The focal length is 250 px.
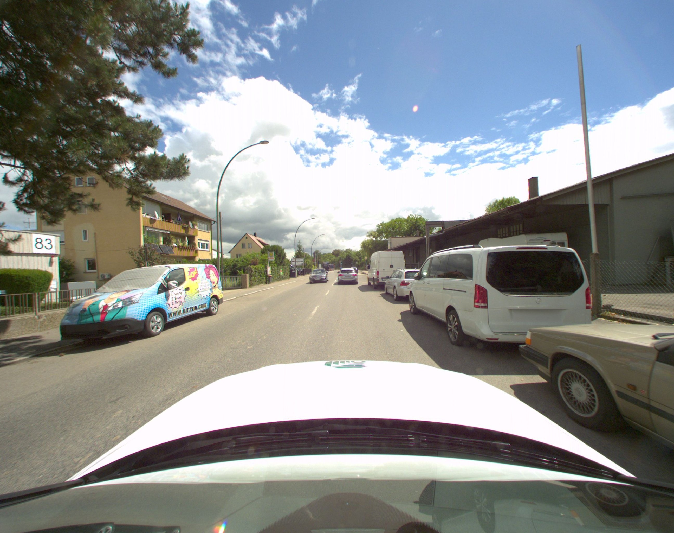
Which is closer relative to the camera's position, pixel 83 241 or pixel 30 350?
pixel 30 350

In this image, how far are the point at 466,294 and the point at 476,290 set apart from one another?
271 mm

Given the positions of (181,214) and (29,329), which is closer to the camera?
(29,329)

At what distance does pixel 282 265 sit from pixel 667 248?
32419 mm

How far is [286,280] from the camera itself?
1250 inches

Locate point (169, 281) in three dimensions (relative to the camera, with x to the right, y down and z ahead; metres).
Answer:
(-4.72, 0.44, 6.92)

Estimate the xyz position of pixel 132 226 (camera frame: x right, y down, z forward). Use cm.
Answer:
(-2029, -368, 2441)

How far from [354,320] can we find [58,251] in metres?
22.4

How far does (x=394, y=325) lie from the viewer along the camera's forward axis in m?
6.45

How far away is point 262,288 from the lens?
20.8 metres

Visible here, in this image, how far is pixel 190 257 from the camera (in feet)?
112

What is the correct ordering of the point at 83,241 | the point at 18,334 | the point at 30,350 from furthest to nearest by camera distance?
the point at 83,241, the point at 18,334, the point at 30,350

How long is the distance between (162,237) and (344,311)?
29.5m

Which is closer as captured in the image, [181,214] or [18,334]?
[18,334]

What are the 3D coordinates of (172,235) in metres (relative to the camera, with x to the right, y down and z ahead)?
(-21.26, -3.65, 31.70)

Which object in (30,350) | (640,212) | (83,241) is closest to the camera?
(30,350)

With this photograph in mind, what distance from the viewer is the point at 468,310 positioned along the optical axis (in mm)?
4198

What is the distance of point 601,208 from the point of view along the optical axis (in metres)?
12.4

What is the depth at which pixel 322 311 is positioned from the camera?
336 inches

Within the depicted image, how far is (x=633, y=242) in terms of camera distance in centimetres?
1186

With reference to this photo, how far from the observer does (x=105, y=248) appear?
24444 millimetres

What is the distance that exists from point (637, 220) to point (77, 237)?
136 feet

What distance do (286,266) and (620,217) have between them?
31.9m
